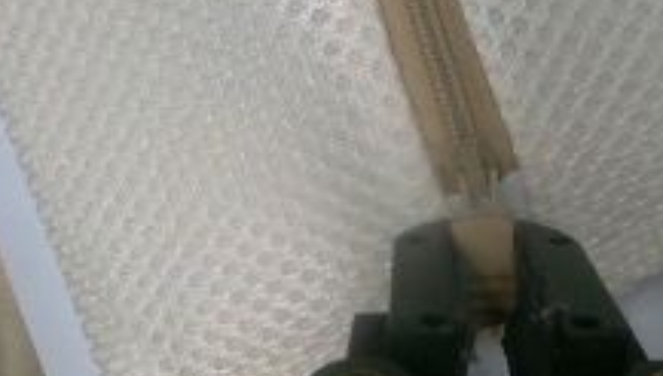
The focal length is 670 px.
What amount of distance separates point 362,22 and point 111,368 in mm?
83

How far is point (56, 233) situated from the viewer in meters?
0.135

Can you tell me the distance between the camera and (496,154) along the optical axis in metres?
0.107

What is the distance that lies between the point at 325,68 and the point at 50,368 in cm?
8.1

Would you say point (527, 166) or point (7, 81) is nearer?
point (527, 166)

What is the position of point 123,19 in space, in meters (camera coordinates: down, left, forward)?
(-0.032, 0.039, 0.136)

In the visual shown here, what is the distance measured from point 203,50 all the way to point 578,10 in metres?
0.071

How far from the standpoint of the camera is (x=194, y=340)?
0.131m

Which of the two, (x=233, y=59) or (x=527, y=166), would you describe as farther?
(x=233, y=59)

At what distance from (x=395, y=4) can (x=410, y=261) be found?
0.187 ft

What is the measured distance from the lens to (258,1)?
0.132 m

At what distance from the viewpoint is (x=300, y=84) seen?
13.0cm

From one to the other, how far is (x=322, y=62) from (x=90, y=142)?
0.156ft

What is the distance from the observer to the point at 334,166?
12.9 cm

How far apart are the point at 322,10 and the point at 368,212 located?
0.040m

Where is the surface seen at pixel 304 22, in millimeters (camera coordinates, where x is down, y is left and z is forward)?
(-31, 5, 130)

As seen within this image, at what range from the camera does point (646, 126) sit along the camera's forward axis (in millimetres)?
122

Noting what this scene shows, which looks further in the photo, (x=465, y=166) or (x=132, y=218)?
(x=132, y=218)

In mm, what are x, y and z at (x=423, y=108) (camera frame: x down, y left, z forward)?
(-14, -17, 121)

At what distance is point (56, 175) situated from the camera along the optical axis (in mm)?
136

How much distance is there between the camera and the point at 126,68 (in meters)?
0.136
